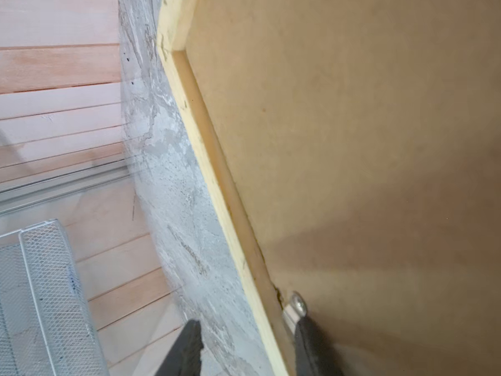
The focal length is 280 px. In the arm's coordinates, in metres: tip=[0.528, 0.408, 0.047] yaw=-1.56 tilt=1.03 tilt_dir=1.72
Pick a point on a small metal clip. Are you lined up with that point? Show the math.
Small metal clip: pixel (295, 306)
Spot straight below the gripper: (288, 306)
Gap right in the picture ≈ 0.003 m
Gap up in the picture ≈ 0.003 m
Picture right, in the arm's axes = (cos(yaw), sin(yaw)) = (cos(-1.56), sin(-1.56)) = (0.011, -1.000)
Picture up, in the arm's axes = (-sin(yaw), cos(yaw)) = (1.000, 0.011)
Move = gap right * picture right + gap up * picture up = 0.003 * (0.011, -1.000) + 0.003 * (1.000, 0.011) = (0.003, -0.003) m
Goal = tip + move = (0.528, 0.408) + (0.003, -0.003) = (0.531, 0.405) m
Length of the move = sqrt(0.003^2 + (-0.003)^2) = 0.004 m
Lined up (within 0.02 m)? 0.004 < 0.02, so yes
